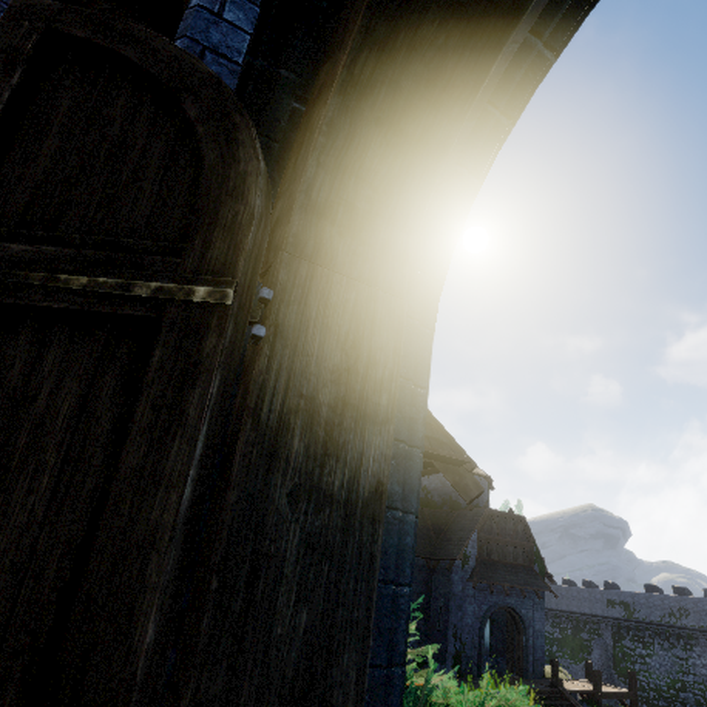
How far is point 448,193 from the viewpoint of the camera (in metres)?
1.52

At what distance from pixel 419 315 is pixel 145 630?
1.06m

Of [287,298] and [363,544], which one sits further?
[287,298]

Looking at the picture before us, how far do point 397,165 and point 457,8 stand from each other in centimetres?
36

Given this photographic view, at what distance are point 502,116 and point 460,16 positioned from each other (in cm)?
34

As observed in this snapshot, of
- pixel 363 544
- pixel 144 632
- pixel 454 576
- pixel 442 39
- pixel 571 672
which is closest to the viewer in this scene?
pixel 144 632

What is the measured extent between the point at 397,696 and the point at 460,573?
2864 centimetres

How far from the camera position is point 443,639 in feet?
86.9

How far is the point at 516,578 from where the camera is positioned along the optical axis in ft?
90.3

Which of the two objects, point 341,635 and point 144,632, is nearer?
point 144,632

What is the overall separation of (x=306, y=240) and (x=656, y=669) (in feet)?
185

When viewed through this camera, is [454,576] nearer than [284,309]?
No

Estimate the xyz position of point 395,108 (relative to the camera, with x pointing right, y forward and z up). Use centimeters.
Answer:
(11, 129, 61)

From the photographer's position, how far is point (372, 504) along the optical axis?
43.2 inches

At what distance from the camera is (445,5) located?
1.19 meters

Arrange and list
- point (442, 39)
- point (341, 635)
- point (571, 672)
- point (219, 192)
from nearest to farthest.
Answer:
point (341, 635) → point (219, 192) → point (442, 39) → point (571, 672)

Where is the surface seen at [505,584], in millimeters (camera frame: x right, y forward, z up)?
(8630, 26712, -13125)

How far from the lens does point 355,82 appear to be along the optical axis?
1250 millimetres

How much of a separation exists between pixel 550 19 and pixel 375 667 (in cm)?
167

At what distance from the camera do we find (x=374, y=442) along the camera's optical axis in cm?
115

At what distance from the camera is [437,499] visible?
3245 cm

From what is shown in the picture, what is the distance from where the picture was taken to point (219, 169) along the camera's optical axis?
1157 millimetres

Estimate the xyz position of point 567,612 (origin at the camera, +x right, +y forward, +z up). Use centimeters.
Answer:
(2333, 5074, -2826)
